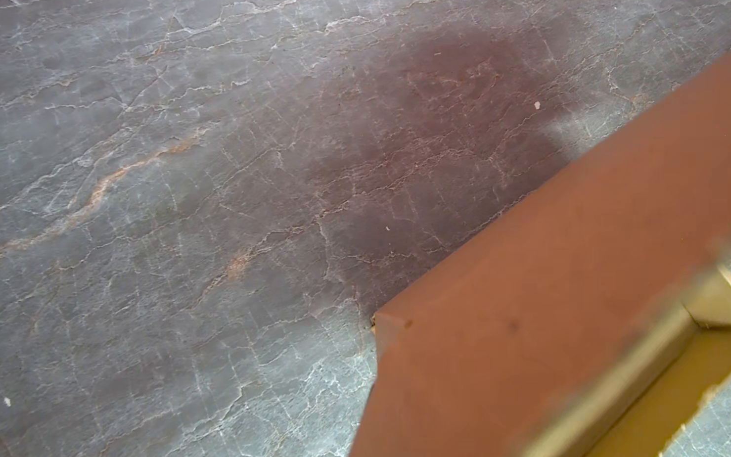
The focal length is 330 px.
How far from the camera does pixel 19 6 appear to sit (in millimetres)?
297

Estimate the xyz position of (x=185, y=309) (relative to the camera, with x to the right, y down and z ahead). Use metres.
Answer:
(-0.119, 0.049, 0.236)

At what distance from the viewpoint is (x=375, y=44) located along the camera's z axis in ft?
0.962

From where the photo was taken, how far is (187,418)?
22.0 centimetres

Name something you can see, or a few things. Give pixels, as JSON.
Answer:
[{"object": "cardboard", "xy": [562, 298]}]

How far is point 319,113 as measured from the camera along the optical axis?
0.900 ft

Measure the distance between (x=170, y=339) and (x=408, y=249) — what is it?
0.167 meters

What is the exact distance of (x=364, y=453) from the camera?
7.1cm

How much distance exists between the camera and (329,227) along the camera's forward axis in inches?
9.85

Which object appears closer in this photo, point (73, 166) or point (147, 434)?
point (147, 434)

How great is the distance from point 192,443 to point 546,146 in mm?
320

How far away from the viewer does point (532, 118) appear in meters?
0.276

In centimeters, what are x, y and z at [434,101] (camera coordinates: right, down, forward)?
(6.0, -10.3, 27.9)

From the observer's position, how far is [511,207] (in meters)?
0.253

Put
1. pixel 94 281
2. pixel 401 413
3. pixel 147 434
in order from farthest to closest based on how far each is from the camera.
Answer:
pixel 94 281
pixel 147 434
pixel 401 413

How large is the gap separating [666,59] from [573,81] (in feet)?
0.347

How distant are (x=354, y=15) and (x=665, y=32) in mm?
312

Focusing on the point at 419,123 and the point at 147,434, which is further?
the point at 419,123
